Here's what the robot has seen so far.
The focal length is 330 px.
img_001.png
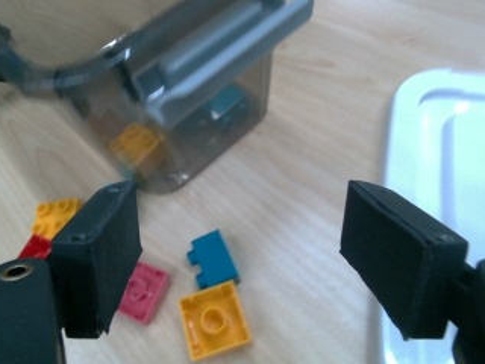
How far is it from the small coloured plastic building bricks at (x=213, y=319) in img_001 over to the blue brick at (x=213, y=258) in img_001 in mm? 34 mm or so.
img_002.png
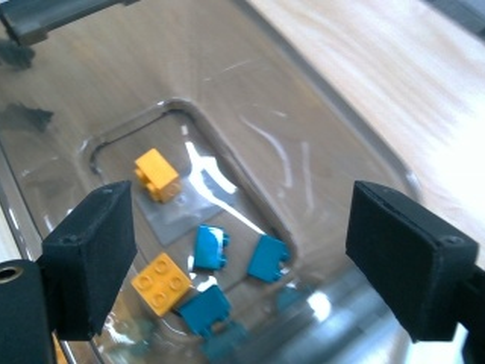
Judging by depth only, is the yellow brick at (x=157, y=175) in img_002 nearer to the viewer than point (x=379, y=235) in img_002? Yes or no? no
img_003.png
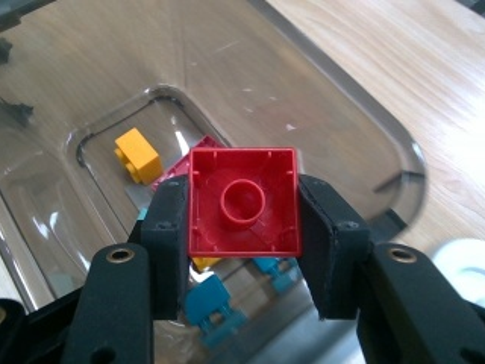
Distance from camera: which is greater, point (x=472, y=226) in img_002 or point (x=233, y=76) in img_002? Point (x=472, y=226) in img_002 is deeper.
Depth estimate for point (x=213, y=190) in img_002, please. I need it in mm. It's about 282 mm away.
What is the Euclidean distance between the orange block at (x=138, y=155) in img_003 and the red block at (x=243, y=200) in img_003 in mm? About 154 mm, straight-line.
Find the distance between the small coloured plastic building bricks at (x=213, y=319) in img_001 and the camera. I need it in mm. Somewhere near 177 mm.
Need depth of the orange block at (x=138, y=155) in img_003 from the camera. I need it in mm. About 235 mm.
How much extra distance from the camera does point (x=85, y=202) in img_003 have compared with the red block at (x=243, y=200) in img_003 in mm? Close to 151 mm.
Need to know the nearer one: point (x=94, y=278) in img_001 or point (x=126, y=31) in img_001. Point (x=94, y=278) in img_001, by the look of it.
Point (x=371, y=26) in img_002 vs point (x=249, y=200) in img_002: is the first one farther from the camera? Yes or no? yes
